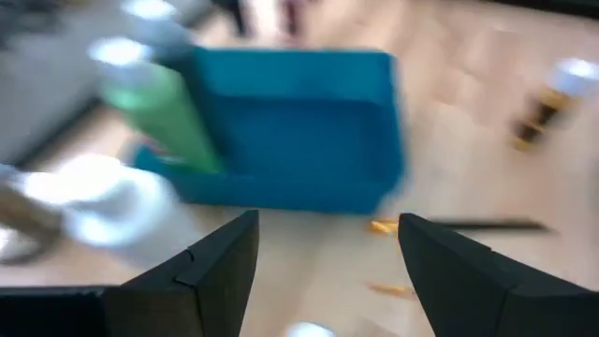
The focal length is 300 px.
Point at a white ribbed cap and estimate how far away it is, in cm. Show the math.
Pixel: (575, 76)
Edges: (567, 95), (581, 60)
Apparent size = sqrt((581 - 567)^2 + (95 - 60)^2) = 38 px
Real size: about 3.2 cm
Depth = focal length * real size / apparent size = 300 * 3.2 / 38 = 25.3 cm
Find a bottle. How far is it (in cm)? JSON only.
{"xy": [142, 87], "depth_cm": 21.5}
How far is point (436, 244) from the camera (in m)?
0.081
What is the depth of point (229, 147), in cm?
36.7
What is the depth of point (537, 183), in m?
0.318
